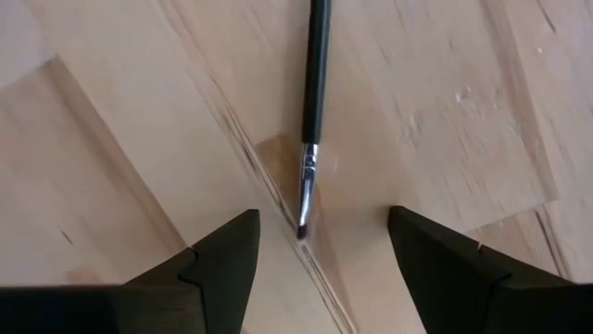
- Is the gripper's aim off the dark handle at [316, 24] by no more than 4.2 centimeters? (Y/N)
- N
